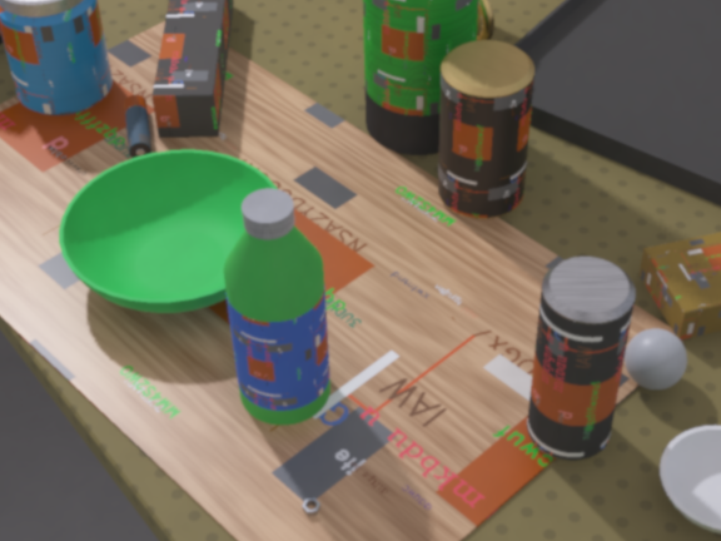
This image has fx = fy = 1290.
Question: Which is farther from the spot the photo was taken from, the can at (578, 356) or the box at (707, 281)?
A) the box
B) the can
Answer: A)

Question: So is the ball at (655, 358) further from the camera than 20 inches, would you say?
A) No
B) Yes
Answer: B)

Question: In this picture, how far from the camera is pixel (172, 144)?
A) 41 inches
B) 28 inches
C) 19 inches
D) 62 inches
Answer: A)

Question: How far away does the bowl at (716, 479) sit from the point where this was shot?
A) 57 inches
B) 17 inches
C) 105 inches
D) 31 inches
Answer: D)

